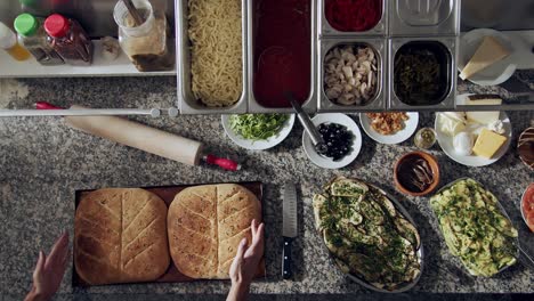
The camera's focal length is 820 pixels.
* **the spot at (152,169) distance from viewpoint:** 2.57 metres.
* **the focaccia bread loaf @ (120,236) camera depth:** 2.52 metres.
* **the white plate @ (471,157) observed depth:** 2.52 metres.
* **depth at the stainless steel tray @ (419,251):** 2.49 metres.
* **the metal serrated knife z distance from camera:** 2.52 metres.
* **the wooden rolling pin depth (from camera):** 2.52 metres.
